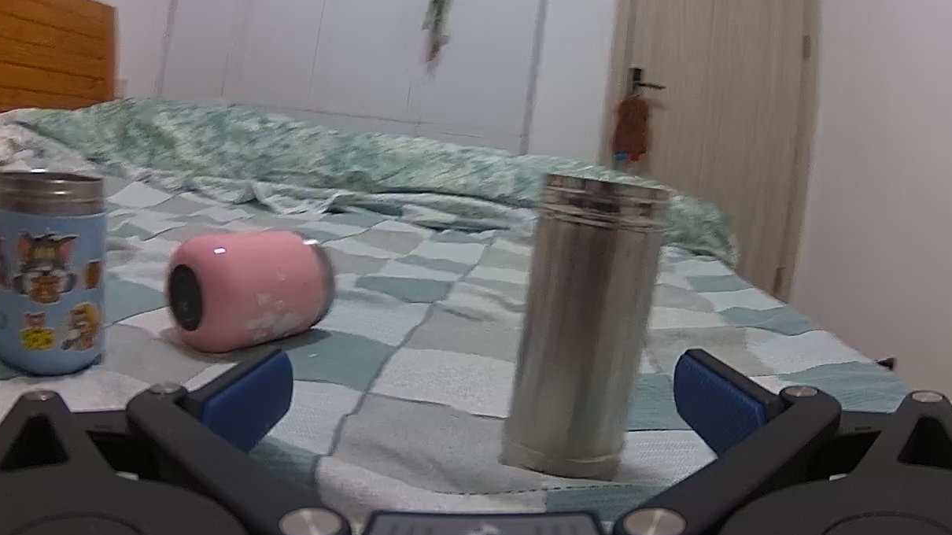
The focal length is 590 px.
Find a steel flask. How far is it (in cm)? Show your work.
Position in the image: (583, 328)
Endpoints: (524, 314), (646, 334)
Span in pixels = √((646 - 524)² + (334 - 314)²) = 124 px
Actual span ≈ 5.9 cm
Distance = focal length × actual span / span in pixels = 590 × 5.9 / 124 = 28.1 cm
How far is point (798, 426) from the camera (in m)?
0.075
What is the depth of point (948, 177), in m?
1.350
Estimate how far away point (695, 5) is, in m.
2.248
